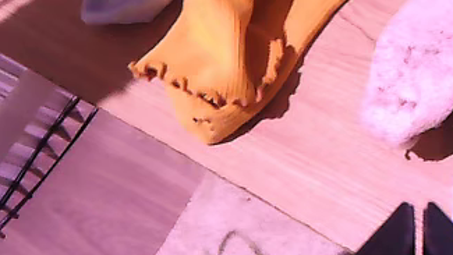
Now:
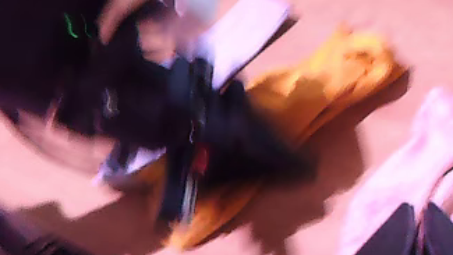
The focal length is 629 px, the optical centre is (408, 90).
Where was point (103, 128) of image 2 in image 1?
moved
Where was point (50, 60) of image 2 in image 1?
moved
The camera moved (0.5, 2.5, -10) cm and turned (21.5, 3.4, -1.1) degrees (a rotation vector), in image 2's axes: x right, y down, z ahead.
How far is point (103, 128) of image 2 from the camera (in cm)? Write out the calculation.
In image 1: it moved, so can't triangulate
Depth ≈ 34.9 cm
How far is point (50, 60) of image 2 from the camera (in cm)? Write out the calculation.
In image 1: it moved, so can't triangulate
Depth ≈ 32.2 cm
